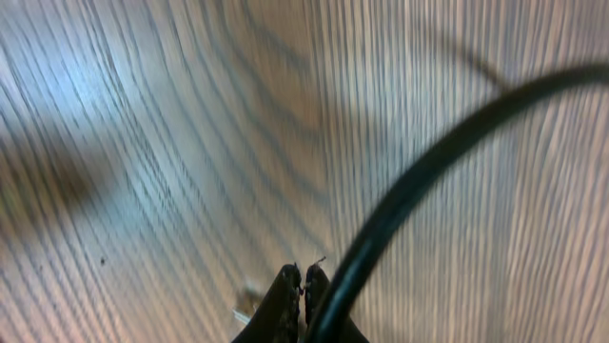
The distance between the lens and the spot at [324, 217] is 15.1 cm.
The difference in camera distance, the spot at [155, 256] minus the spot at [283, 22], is 2.9 cm.
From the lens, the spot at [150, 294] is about 16.1 cm away.
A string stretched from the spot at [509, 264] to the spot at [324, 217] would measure 10.4 cm.
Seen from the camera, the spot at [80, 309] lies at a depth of 16.2 cm.
